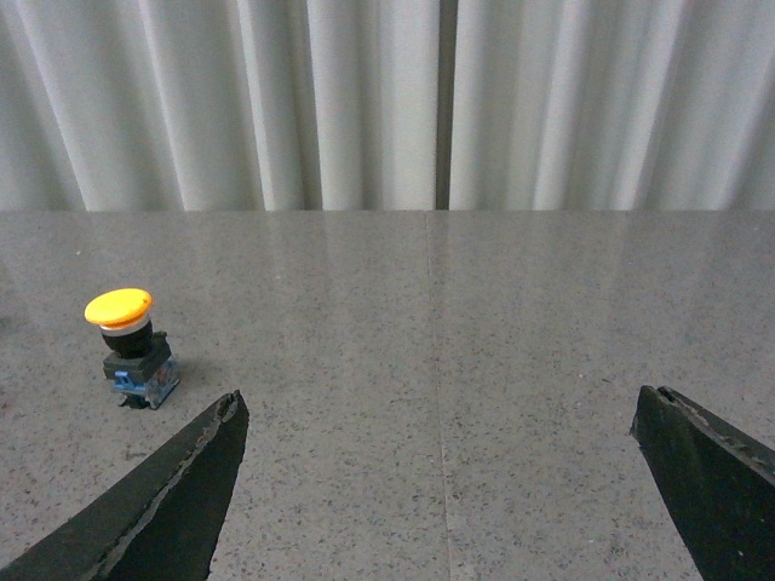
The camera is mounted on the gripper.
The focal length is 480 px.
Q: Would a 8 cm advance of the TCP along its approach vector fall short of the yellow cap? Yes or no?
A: yes
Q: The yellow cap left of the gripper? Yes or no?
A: yes
